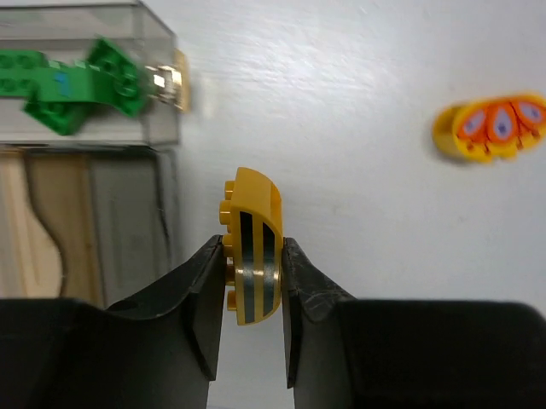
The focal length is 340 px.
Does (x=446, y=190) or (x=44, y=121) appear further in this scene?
(x=446, y=190)

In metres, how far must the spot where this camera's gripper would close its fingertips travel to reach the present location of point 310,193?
0.12

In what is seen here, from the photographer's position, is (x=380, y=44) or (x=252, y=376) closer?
(x=380, y=44)

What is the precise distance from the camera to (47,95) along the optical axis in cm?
19.7

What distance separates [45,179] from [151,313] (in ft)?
0.63

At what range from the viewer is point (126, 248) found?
0.28m

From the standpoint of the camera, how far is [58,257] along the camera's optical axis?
11.04 inches

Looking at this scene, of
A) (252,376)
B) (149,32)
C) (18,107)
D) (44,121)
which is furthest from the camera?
(252,376)

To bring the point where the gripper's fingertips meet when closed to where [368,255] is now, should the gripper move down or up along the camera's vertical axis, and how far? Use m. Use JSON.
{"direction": "down", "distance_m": 0.022}

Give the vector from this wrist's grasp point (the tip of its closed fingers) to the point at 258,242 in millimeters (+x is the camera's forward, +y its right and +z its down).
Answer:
(-23, 2, -4)

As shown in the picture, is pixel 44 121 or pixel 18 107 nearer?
pixel 44 121

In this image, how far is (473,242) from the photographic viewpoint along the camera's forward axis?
0.27 metres

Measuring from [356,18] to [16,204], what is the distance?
301 millimetres

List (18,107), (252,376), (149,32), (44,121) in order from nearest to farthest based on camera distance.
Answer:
1. (149,32)
2. (44,121)
3. (18,107)
4. (252,376)

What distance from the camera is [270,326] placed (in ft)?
0.95

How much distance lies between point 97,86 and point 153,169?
75 millimetres

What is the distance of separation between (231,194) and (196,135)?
5.40 inches

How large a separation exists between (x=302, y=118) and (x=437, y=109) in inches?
3.93

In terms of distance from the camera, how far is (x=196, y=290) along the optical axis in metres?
0.09

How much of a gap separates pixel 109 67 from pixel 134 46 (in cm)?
3.0

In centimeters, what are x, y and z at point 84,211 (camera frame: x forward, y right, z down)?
(26.6, -14.5, 0.3)

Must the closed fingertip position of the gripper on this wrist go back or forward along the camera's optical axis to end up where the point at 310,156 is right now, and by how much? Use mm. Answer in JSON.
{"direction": "forward", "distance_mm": 107}

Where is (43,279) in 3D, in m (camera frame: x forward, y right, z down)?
(0.285, -0.192, 0.062)

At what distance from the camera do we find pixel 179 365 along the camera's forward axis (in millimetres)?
68

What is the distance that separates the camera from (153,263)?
0.28 metres

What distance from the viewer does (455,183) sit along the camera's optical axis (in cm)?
25.7

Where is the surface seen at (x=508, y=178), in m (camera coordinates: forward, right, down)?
(0.255, 0.186, -0.023)
